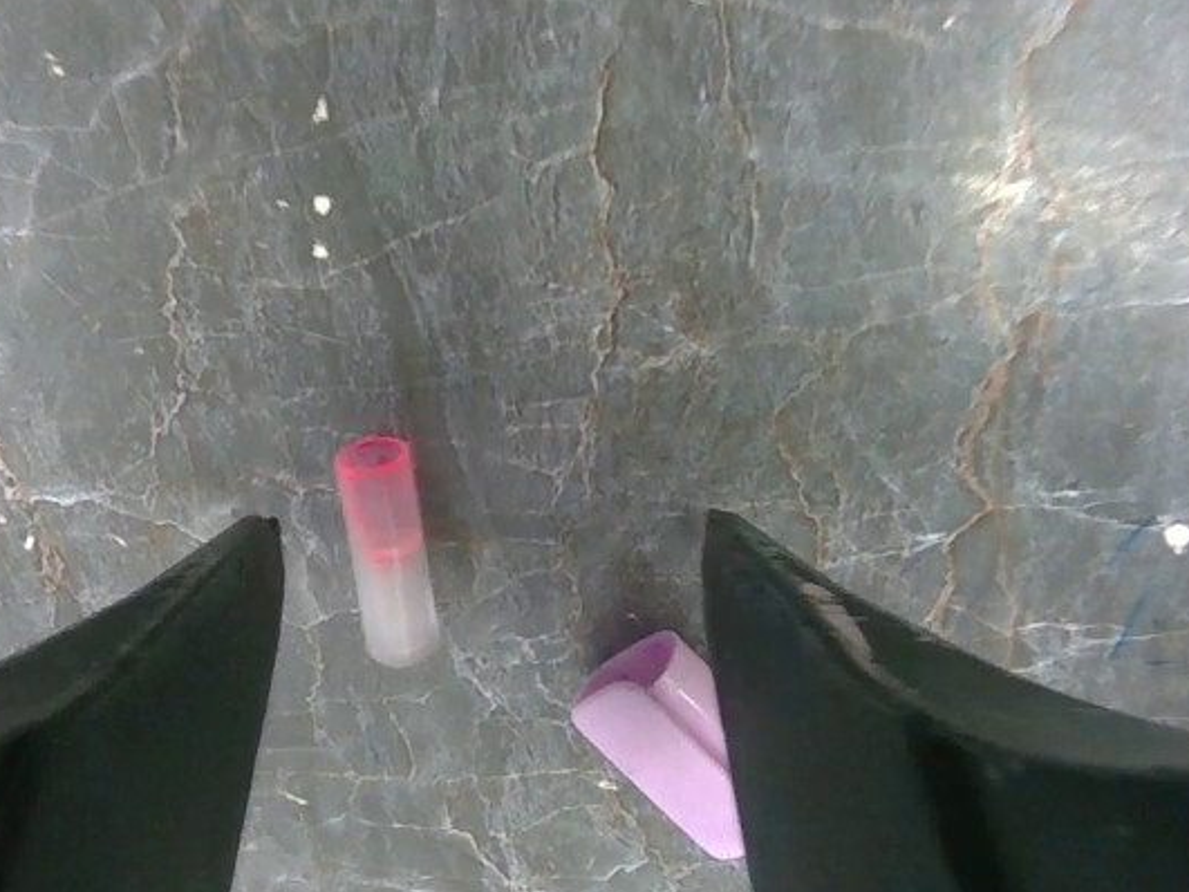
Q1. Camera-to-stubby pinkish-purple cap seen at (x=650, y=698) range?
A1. Maybe 0.153 meters.

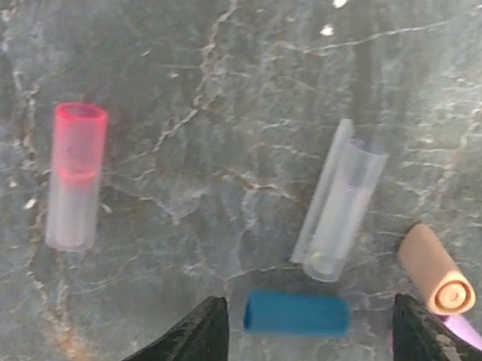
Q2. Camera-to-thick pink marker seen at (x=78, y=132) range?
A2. Maybe 0.132 meters.

